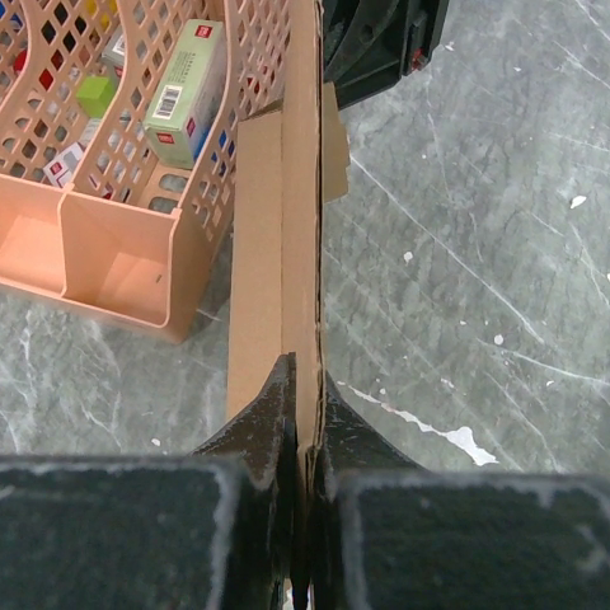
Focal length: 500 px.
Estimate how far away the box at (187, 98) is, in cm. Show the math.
Actual size ≈ 12.3 cm
Endpoints: (161, 160), (219, 23)
Size in the image = √((219 - 161)² + (160 - 23)²) = 149 px
Depth = focal length · actual size / size in the image = 500 · 12.3 / 149 = 41.3 cm
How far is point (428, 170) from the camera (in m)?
0.43
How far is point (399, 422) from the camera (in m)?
0.36
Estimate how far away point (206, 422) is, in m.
0.36
